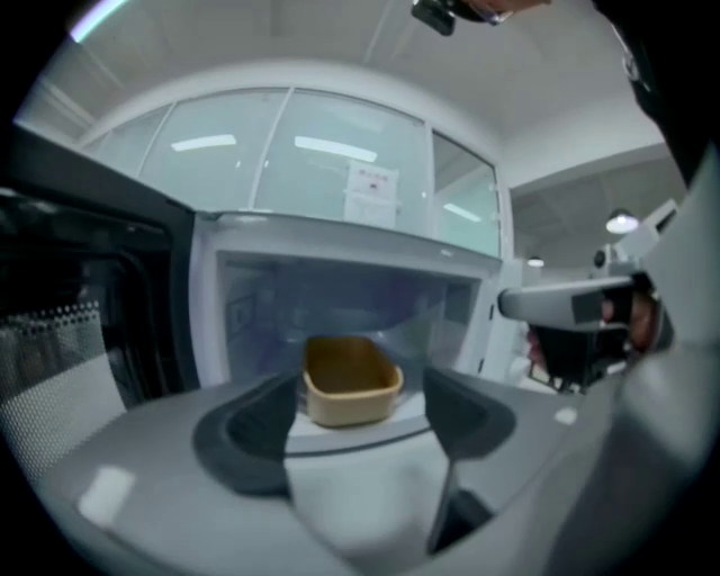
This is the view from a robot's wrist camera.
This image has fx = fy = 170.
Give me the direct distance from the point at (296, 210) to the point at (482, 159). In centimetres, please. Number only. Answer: 183.1
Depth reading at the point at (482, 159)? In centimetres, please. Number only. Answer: 123.3
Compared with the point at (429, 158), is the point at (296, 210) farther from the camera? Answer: no
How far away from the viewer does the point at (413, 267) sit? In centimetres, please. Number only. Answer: 15.2
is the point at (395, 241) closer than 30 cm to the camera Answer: yes
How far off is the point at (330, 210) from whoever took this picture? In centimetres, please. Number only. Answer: 87.9
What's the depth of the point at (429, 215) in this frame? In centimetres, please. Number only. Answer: 101.9
